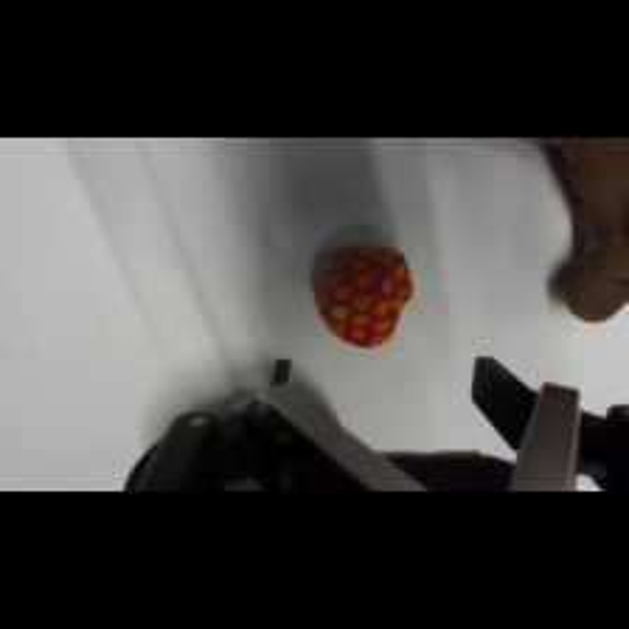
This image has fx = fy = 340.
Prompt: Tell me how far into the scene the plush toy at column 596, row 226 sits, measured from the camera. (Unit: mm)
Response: about 233 millimetres

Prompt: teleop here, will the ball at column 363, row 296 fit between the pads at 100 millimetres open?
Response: yes

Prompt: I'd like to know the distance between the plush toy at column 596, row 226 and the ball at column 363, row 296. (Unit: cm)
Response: about 17.0 centimetres

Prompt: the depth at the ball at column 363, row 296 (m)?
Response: about 0.217 metres

